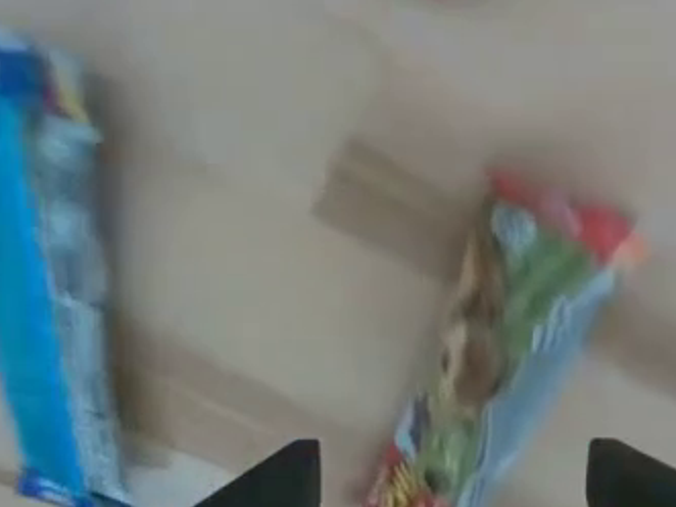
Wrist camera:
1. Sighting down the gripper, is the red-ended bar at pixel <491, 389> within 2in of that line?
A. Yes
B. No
A
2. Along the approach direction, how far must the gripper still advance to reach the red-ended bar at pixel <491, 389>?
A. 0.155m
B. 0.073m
B
